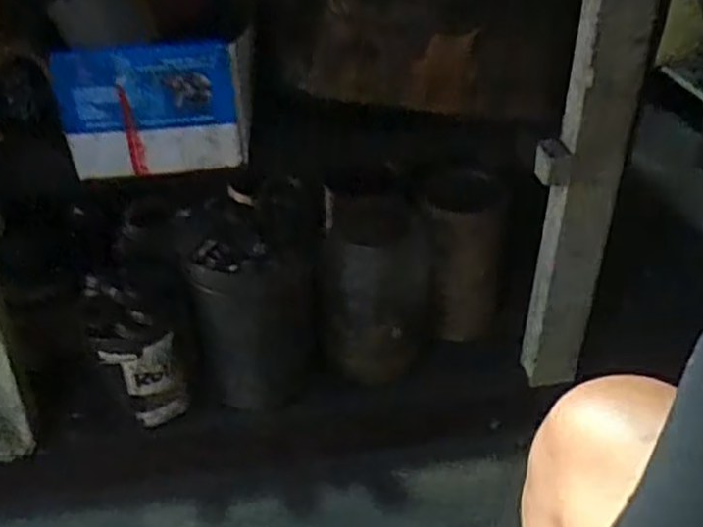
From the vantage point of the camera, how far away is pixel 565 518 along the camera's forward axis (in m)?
0.509

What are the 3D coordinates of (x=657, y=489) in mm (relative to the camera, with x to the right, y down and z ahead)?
(126, 93, 313)

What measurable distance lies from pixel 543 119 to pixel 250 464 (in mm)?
605

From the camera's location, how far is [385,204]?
1.027 meters

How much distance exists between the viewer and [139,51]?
73.3 cm

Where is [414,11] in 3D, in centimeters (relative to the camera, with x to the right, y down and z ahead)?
(6.3, -25.4, 75.8)

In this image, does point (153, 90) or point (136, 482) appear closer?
point (153, 90)

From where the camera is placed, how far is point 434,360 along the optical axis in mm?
1069

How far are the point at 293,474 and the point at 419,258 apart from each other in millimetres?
359

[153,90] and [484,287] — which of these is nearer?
[153,90]

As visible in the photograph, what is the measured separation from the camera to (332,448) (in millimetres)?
1074

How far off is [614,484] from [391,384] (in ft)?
1.934

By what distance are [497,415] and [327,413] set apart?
24.3 centimetres

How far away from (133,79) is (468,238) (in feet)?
1.596

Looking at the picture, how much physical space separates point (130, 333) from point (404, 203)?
39.3cm

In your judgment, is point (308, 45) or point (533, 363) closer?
point (308, 45)

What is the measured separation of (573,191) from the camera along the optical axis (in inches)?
34.15

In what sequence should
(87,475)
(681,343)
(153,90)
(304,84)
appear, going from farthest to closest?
(681,343) → (87,475) → (304,84) → (153,90)

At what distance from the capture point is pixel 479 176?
38.85 inches

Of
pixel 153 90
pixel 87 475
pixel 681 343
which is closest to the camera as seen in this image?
pixel 153 90

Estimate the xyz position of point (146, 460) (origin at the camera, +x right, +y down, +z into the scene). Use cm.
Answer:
(-27.5, 26.6, 101.0)

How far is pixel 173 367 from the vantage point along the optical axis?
3.154ft

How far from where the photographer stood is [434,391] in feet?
3.517
